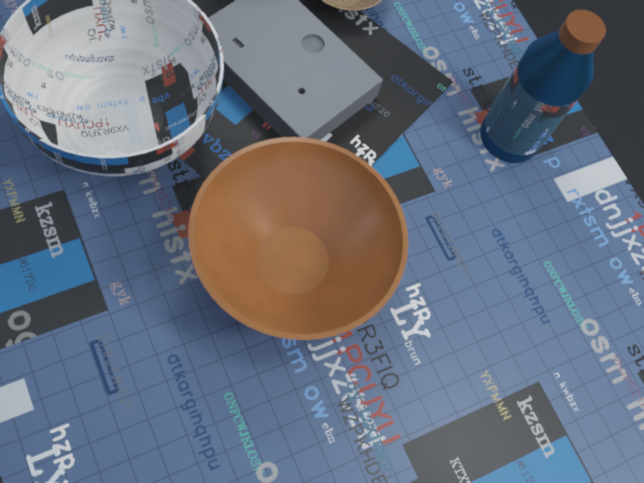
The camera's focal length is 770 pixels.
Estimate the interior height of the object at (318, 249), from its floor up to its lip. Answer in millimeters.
53 mm
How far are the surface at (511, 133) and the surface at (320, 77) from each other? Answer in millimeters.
169 mm
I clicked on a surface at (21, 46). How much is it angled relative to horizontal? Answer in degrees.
77 degrees
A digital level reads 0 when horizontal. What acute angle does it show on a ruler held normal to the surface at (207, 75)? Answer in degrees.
26 degrees
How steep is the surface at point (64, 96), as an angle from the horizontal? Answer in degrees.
34 degrees
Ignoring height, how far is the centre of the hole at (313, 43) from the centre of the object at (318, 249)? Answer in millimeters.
196 mm
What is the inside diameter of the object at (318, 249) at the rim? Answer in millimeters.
155 mm
